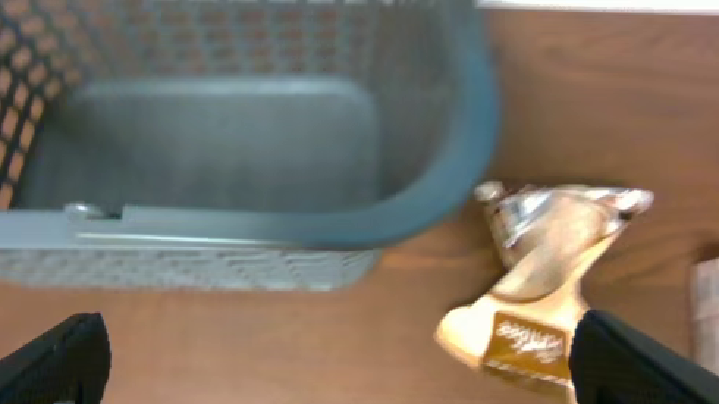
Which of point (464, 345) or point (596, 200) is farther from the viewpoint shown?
point (596, 200)

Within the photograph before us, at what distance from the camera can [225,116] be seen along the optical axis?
500 millimetres

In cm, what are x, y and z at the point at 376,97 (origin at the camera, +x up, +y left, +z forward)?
(11.0, -1.7, 49.7)

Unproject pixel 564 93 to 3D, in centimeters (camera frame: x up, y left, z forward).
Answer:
(12.5, -23.4, 54.6)

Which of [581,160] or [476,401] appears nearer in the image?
[476,401]

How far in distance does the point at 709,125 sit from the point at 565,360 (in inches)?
13.28

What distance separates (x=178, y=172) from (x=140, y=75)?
0.447ft

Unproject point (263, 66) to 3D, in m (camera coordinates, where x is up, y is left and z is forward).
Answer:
(0.144, 0.103, 0.498)

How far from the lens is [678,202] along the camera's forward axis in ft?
1.612

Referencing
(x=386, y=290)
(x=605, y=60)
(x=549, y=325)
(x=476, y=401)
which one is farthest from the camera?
(x=605, y=60)

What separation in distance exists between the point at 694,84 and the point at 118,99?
65.3 centimetres

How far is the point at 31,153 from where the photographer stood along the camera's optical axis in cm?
45.9

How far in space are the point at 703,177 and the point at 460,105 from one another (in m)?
0.432

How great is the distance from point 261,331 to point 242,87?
257 millimetres

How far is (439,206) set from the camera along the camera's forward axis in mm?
189

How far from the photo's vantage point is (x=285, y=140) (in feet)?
1.601

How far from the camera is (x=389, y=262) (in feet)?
1.533

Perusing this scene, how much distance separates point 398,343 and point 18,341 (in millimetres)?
355

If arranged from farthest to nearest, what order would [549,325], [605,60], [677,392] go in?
1. [605,60]
2. [549,325]
3. [677,392]

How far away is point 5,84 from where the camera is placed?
0.437 m

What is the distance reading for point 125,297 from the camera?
1.490ft

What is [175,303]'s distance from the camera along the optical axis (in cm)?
45.2

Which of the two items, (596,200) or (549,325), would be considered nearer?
(549,325)
